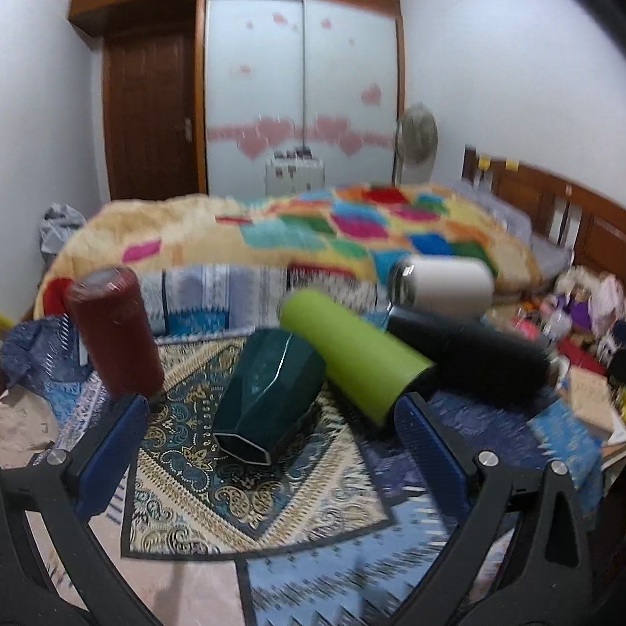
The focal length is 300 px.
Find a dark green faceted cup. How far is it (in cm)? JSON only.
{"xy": [267, 390], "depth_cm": 19.0}
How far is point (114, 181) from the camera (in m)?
2.267
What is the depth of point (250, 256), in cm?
54.8
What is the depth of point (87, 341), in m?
0.192
